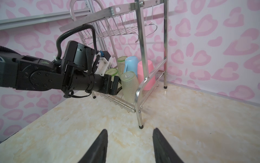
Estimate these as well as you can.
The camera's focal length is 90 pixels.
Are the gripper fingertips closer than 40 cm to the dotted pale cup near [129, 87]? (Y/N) Y
